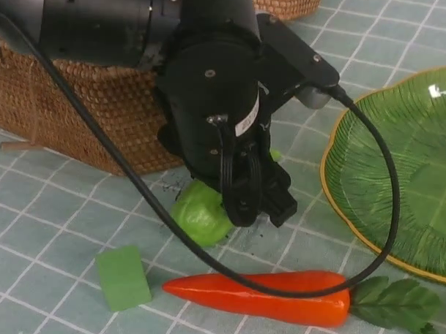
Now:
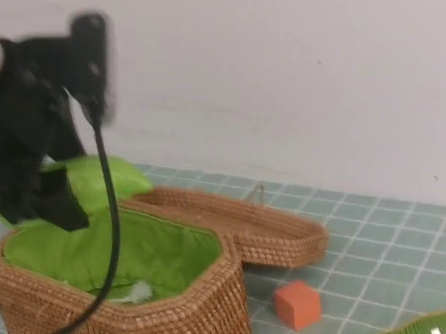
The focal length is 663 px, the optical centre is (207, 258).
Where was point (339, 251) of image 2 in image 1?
[334, 7]
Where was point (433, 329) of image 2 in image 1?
[429, 86]
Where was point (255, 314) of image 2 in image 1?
hidden
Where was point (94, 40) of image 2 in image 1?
moved
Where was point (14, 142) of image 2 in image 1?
moved
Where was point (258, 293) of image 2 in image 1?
hidden
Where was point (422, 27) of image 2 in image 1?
out of view
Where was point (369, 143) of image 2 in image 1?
out of view
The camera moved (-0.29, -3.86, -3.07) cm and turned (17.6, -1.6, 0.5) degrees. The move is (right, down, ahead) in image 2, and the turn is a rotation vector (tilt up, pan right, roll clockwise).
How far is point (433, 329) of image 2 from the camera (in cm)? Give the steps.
Same point in image 1: (429, 86)
Lens distortion: small
With the camera's turn undone = (429, 86) rotated by (-17.6, 1.6, -0.5) degrees = (442, 291)
Parallax in y = 291 - 329 = -38 px
Pixels from centre = 291 - 258 = 33 px
Depth = (focal length * move down - pixels from centre * move ahead) / parallax = (663 * (-3.86) - 33 * (-3.07)) / (-38) = (-2559.18 - (-101.31)) / (-38) = -2457.87 / (-38) = 64.7 cm
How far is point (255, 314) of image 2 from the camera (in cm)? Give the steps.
Same point in image 1: hidden, so can't triangulate
Depth by eye ≈ 76.1 cm
